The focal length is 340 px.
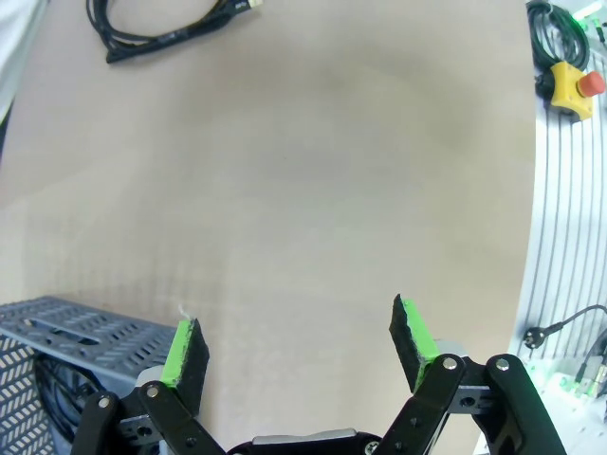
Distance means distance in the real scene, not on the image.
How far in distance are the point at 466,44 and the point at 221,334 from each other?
0.378 m

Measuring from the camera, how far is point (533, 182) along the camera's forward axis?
300 millimetres

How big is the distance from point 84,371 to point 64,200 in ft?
0.596

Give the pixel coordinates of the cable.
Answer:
(172, 36)

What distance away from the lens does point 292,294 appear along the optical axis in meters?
0.298

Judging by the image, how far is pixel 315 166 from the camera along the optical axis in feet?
0.969

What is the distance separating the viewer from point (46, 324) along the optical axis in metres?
0.214

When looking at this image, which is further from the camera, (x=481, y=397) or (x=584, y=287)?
(x=584, y=287)

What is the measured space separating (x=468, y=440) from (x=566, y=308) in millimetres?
316

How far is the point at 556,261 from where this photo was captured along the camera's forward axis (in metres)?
0.450

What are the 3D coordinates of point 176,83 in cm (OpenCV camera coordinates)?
(-12.1, -14.0, 29.0)

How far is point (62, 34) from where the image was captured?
28.4cm

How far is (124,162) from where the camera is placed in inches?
11.50

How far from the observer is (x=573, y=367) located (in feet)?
1.433

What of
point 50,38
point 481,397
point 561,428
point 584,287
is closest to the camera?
point 481,397

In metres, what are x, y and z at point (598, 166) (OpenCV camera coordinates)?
(0.528, -0.118, 0.445)

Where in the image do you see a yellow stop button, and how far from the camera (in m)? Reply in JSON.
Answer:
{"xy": [567, 84], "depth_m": 0.385}

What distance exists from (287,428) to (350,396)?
2.80 inches
